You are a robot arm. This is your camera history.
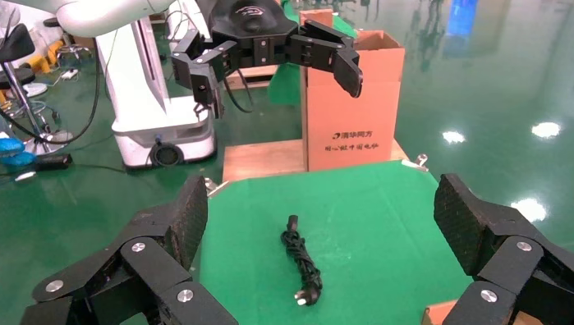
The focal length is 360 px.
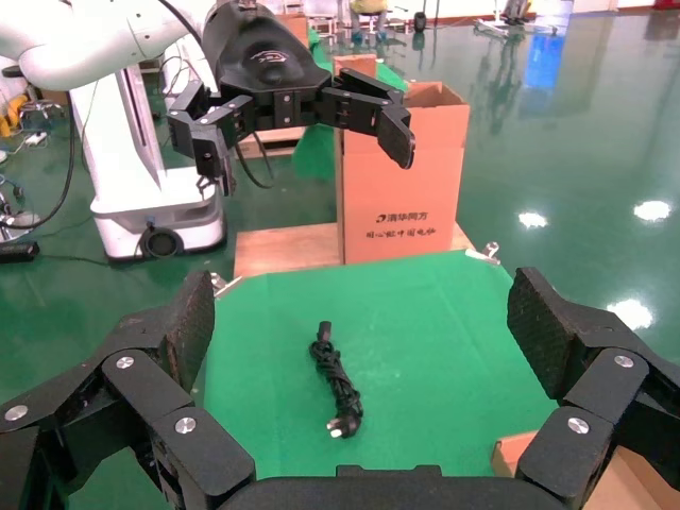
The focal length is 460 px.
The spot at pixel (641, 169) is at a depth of two hundred fifty-seven centimetres.
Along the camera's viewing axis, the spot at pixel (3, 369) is one hundred sixty-nine centimetres out.
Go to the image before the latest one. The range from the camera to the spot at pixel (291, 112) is two hundred seventy-eight centimetres.
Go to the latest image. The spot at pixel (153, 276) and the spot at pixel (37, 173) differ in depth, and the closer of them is the spot at pixel (153, 276).
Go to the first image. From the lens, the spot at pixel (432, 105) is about two hundred forty-seven centimetres away.
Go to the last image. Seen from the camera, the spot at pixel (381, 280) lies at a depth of ninety-three centimetres.
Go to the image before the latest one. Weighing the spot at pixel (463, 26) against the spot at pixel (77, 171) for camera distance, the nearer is the spot at pixel (77, 171).
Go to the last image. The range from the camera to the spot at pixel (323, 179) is two hundred eighty-nine centimetres.
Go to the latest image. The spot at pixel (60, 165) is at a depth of three hundred ten centimetres.
